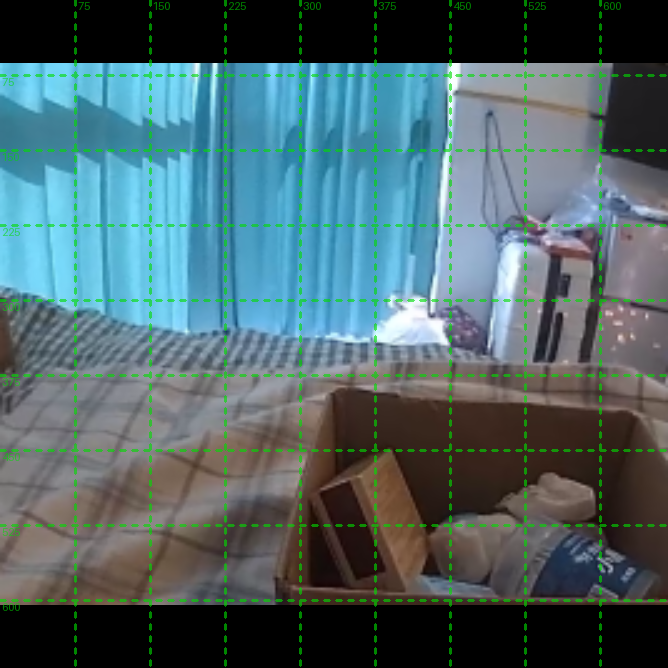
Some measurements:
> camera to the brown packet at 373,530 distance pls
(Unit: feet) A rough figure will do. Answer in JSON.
{"value_ft": 1}
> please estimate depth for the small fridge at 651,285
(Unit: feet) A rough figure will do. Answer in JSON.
{"value_ft": 6}
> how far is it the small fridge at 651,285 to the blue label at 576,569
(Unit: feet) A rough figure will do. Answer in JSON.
{"value_ft": 6}
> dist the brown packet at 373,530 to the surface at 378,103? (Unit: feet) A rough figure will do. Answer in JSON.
{"value_ft": 7}
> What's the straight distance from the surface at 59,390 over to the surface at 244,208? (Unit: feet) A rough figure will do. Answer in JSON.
{"value_ft": 6}
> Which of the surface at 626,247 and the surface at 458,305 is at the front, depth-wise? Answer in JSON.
{"value": "surface at 626,247"}
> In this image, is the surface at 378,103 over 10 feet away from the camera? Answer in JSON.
{"value": false}
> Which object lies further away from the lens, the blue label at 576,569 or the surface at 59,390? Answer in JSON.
{"value": "surface at 59,390"}
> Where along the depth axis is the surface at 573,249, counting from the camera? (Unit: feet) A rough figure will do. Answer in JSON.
{"value_ft": 6}
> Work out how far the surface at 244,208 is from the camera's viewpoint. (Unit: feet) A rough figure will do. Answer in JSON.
{"value_ft": 8}
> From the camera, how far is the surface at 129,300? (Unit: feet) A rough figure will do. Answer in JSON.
{"value_ft": 6}
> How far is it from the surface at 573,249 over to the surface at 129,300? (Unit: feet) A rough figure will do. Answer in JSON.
{"value_ft": 5}
